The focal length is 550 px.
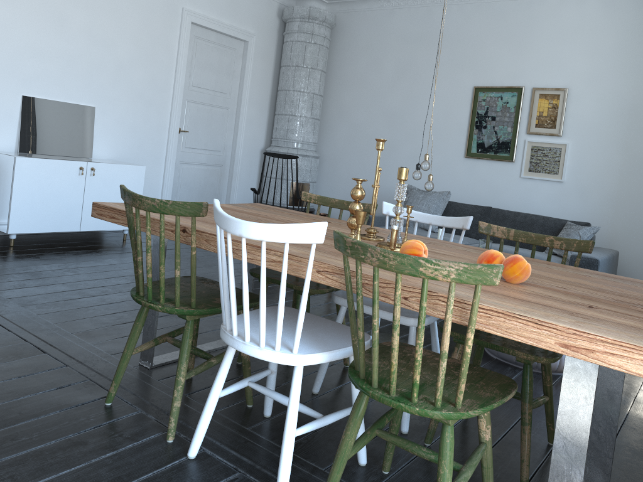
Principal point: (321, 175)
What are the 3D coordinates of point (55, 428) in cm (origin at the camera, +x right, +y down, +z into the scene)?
(-90, 86, 187)

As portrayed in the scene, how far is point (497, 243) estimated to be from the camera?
560 cm

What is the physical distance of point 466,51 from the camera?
20.9 ft

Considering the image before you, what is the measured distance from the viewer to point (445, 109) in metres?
6.48

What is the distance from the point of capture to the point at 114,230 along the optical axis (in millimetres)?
5723

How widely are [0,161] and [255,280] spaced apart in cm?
230

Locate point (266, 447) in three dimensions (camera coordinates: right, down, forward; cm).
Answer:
(-19, 94, 191)

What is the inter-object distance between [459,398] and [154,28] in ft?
17.7

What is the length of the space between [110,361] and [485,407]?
5.70 feet

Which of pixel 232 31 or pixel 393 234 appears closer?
pixel 393 234

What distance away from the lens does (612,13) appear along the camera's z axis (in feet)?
18.0

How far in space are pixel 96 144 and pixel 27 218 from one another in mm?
1215

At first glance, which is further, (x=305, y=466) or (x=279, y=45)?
(x=279, y=45)

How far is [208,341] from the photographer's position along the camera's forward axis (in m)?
2.87

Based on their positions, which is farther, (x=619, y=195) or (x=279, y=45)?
(x=279, y=45)

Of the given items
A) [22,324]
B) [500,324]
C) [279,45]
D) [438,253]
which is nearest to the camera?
[500,324]

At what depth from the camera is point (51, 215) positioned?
4.62m

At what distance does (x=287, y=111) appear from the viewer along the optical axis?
7.09m

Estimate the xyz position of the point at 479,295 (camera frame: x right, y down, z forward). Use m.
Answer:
(0.36, 0.28, 1.28)

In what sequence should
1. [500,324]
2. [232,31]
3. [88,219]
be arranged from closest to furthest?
[500,324], [88,219], [232,31]

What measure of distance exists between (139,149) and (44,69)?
4.08 feet

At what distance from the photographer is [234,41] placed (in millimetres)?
6847

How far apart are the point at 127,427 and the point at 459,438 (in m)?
1.24
